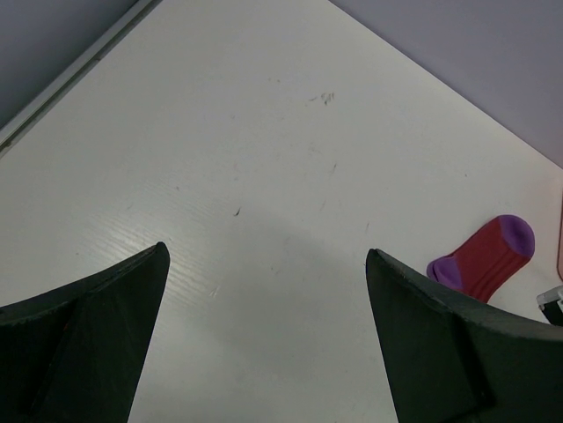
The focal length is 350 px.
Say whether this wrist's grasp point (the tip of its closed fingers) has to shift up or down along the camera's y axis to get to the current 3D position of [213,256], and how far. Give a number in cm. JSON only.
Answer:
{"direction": "down", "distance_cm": 2.6}

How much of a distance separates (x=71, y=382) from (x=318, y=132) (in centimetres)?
40.7

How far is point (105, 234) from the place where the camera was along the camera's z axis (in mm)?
333

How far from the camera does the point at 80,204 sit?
1.097 ft

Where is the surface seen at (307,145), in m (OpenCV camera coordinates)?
(0.034, -0.086, 0.437)

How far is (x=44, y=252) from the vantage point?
31.3 cm

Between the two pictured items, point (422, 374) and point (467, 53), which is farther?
point (467, 53)

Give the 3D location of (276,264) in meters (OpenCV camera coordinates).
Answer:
(-0.004, 0.056, 0.379)

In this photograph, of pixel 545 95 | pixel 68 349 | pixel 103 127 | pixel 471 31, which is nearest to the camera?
pixel 68 349

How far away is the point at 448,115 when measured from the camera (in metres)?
0.538

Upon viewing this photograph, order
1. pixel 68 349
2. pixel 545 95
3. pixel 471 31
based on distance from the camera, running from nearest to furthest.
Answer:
1. pixel 68 349
2. pixel 471 31
3. pixel 545 95

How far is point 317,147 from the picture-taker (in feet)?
1.448

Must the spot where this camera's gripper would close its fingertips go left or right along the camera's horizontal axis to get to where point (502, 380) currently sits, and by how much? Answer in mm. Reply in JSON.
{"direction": "right", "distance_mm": 44}

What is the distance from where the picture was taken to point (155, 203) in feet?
1.172

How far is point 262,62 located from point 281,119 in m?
0.086

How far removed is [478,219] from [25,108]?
58.3cm

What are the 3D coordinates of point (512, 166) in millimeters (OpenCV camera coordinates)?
(377, -77, 553)

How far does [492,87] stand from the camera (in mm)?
533

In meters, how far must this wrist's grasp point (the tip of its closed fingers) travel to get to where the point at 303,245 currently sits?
0.250

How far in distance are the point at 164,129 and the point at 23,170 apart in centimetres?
14.1

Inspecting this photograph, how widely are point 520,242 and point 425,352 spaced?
502mm

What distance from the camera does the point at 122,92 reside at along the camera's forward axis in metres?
0.381

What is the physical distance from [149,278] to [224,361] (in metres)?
0.239

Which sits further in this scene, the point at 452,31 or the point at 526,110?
the point at 526,110

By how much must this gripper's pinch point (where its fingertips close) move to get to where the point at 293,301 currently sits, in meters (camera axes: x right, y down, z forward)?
(0.020, 0.078, 0.224)

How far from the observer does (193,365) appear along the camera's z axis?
32.5cm

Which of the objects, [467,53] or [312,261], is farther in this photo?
[467,53]
